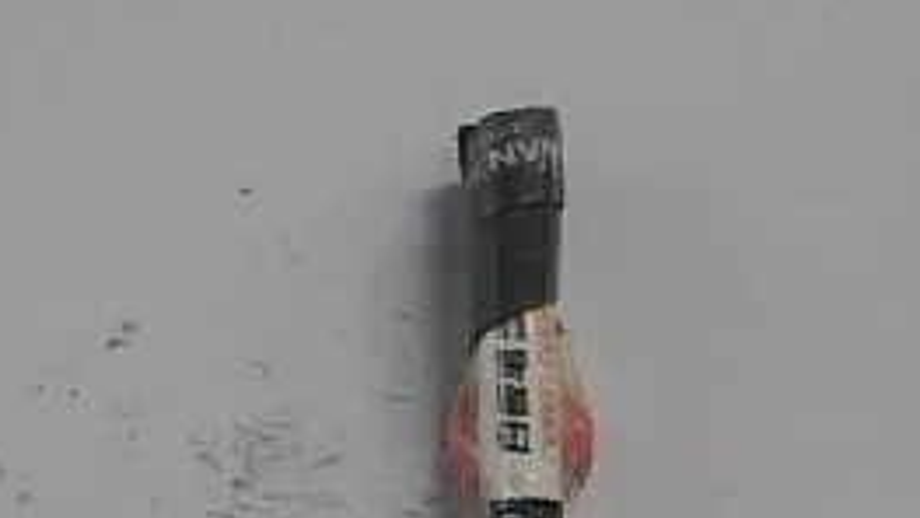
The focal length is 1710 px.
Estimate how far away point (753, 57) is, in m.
0.38
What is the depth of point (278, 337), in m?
0.37
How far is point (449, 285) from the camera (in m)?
0.37
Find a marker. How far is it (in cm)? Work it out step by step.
Location: (519, 425)
Edge pixels: (449, 462), (589, 462)
Size in the image = 589 - 449 = 140 px
Real size ≈ 2.8 cm
Distance from the camera = focal length · real size / size in the image = 1710 · 2.8 / 140 = 34.2 cm
